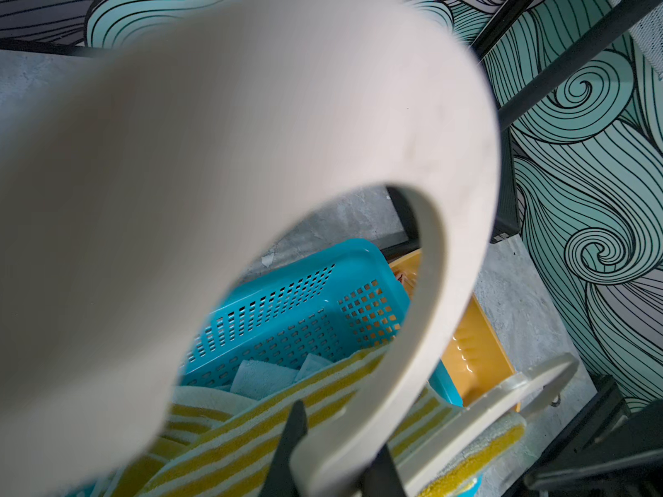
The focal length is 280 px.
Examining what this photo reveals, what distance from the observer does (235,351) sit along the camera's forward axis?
1.047 ft

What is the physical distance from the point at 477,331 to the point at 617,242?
375 mm

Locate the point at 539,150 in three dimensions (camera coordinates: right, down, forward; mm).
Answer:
(458, -200, 615)

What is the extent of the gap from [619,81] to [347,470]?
74.0 cm

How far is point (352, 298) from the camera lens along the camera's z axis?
35.7 centimetres

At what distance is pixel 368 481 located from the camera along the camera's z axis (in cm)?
6.2

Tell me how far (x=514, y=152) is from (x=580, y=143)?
12.3 centimetres

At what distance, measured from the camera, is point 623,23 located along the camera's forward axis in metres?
0.24

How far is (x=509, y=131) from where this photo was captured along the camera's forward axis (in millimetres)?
631

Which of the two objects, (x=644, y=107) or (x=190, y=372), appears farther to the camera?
(x=644, y=107)

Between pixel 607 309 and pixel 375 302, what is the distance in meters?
0.57

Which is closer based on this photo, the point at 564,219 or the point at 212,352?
the point at 212,352

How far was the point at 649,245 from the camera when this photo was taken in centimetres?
50.2

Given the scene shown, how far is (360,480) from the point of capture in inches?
2.50

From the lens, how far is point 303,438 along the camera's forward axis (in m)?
0.07

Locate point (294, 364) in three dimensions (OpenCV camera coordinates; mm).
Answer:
(-45, 134, 340)

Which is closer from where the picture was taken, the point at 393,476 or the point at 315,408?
the point at 393,476

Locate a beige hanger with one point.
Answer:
(434,301)
